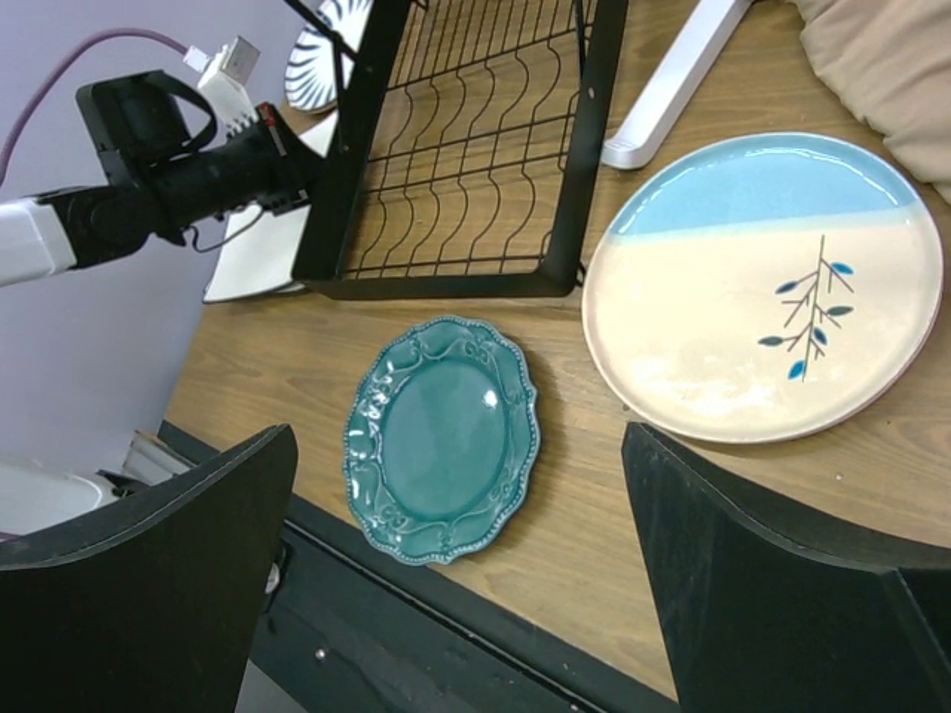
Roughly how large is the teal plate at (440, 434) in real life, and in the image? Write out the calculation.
True size: about 19.9 cm
Edges: (441, 318), (441, 562)
Apparent size = 562 - 318 = 244 px
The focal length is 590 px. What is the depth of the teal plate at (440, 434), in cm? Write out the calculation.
Depth = focal length * true size / apparent size = 590 * 19.9 / 244 = 48.1 cm
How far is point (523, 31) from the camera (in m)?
0.56
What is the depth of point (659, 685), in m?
0.35
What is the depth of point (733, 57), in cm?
43.8
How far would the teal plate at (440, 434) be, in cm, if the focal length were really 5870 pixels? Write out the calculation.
Depth = focal length * true size / apparent size = 5870 * 19.9 / 244 = 478.7 cm
